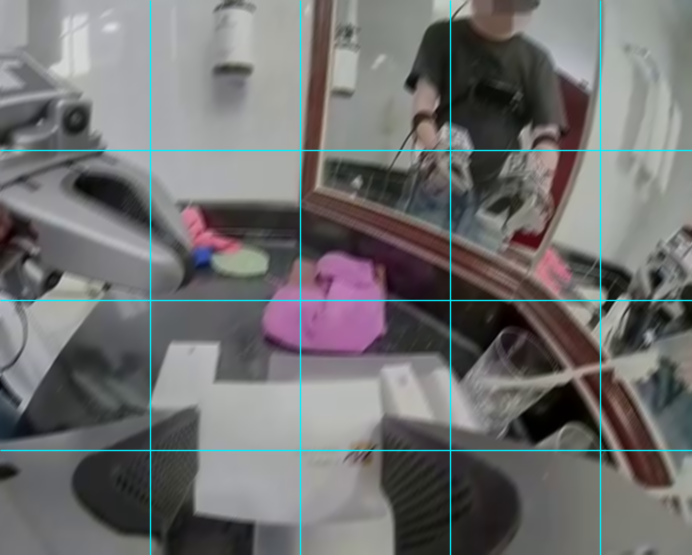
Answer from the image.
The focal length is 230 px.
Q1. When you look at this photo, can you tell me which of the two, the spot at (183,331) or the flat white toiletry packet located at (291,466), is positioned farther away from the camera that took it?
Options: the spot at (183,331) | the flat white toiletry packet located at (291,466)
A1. the spot at (183,331)

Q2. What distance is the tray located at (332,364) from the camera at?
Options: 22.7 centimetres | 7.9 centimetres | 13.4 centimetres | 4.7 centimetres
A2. 22.7 centimetres

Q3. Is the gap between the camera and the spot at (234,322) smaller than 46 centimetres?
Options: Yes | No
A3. Yes

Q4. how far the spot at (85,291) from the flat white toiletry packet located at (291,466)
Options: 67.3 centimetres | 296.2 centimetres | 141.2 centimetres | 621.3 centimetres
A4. 67.3 centimetres

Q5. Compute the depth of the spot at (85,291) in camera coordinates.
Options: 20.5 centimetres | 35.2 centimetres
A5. 35.2 centimetres

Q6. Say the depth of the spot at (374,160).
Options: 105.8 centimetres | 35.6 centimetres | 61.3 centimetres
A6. 35.6 centimetres

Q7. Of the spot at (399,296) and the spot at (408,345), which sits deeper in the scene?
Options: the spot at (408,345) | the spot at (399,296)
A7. the spot at (399,296)

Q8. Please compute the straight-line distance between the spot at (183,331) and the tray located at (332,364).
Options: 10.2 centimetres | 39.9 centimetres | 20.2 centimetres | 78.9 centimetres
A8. 20.2 centimetres

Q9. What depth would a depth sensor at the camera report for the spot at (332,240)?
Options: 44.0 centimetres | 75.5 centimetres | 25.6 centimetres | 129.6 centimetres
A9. 44.0 centimetres

